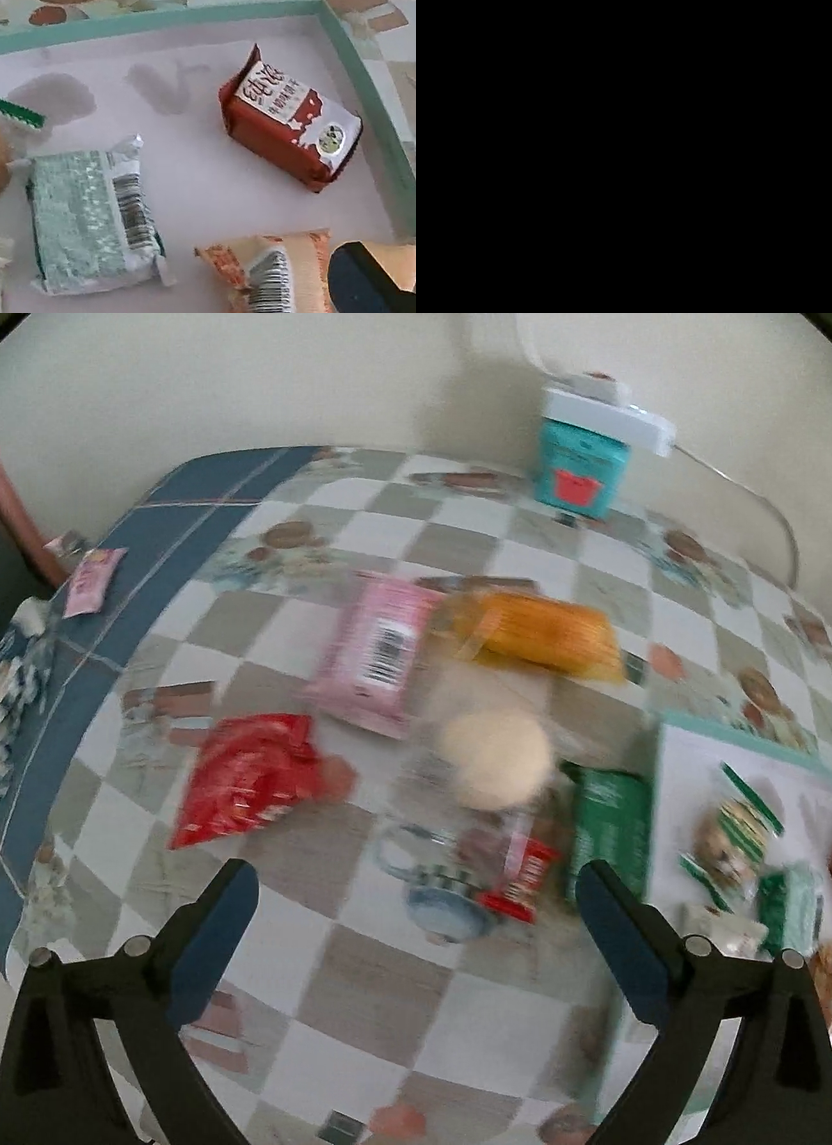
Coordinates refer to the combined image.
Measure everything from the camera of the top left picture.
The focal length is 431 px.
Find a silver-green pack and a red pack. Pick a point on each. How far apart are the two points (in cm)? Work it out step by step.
Silver-green pack: at (94, 222), depth ≈ 17.6 cm
Red pack: at (293, 138), depth ≈ 19.5 cm
Offset across the image ≈ 9.7 cm
Depth offset = 19.5 − 17.6 = 1.9 cm
Straight-line distance = √(offset across the image² + depth offset²) = √(9.7² + 1.9²) = 9.9 cm
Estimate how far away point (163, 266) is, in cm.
17.7
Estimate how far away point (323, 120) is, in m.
0.199
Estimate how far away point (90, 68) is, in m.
0.253
